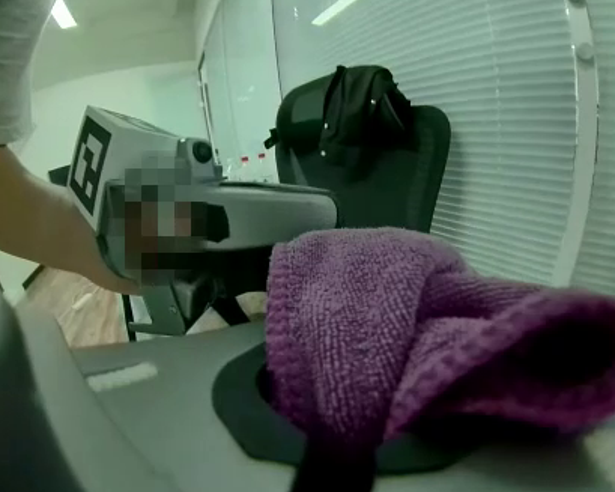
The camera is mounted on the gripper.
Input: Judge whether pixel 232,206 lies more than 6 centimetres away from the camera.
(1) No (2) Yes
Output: (2) Yes
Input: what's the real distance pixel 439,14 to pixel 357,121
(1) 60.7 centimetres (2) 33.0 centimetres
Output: (2) 33.0 centimetres
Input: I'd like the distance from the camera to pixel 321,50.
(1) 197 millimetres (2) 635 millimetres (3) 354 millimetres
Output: (2) 635 millimetres
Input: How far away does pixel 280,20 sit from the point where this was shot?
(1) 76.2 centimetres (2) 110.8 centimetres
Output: (1) 76.2 centimetres
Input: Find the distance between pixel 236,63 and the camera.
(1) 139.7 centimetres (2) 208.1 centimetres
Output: (1) 139.7 centimetres
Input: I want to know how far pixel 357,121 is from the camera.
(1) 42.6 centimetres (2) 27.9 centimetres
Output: (1) 42.6 centimetres
